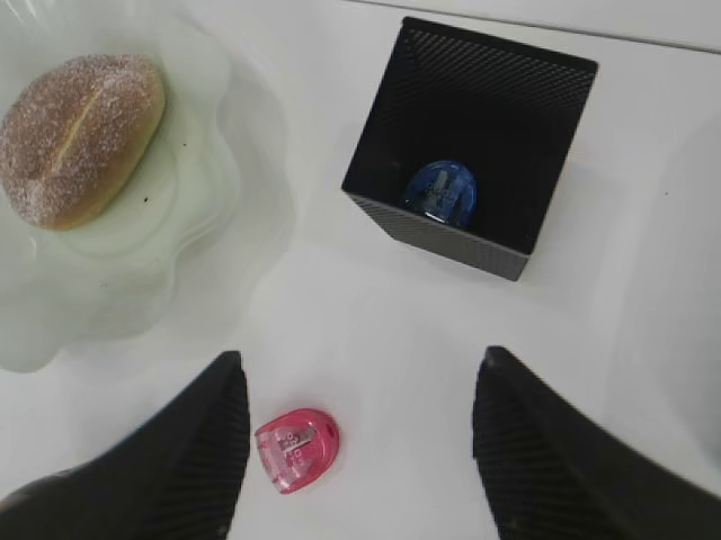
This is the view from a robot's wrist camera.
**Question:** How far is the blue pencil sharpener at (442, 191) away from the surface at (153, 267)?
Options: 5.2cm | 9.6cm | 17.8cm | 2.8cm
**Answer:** 17.8cm

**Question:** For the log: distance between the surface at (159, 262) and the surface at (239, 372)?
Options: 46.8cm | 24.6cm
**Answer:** 24.6cm

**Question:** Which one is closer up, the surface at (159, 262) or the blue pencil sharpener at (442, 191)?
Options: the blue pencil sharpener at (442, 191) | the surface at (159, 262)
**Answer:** the blue pencil sharpener at (442, 191)

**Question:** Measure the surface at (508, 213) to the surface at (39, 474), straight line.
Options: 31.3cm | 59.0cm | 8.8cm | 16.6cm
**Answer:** 31.3cm

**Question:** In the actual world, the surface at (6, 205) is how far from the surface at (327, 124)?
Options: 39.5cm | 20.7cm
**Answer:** 20.7cm

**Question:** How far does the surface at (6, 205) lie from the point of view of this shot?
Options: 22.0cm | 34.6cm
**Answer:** 34.6cm

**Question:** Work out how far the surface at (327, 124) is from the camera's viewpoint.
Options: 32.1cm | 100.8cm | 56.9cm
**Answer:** 32.1cm

